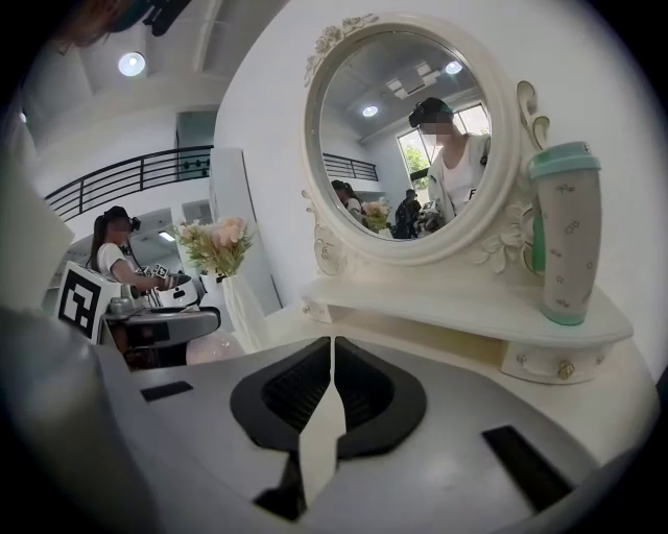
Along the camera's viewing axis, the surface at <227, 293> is 29.6 centimeters out.
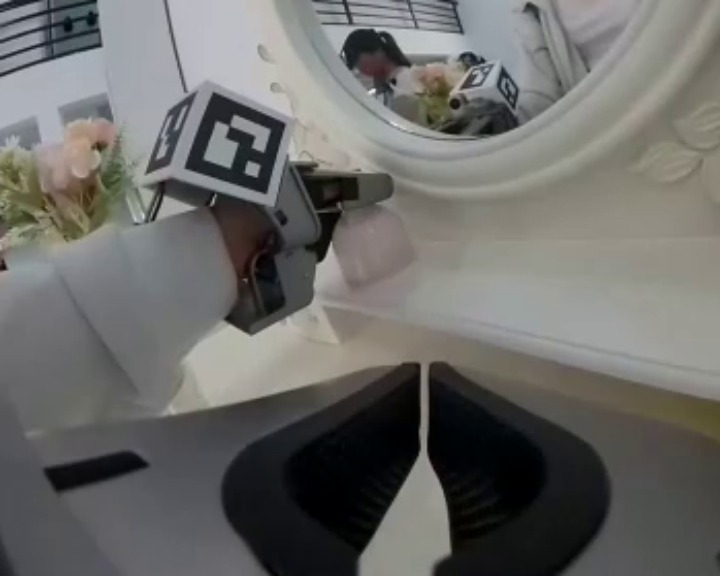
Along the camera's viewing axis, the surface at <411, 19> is 313.5 centimeters out.
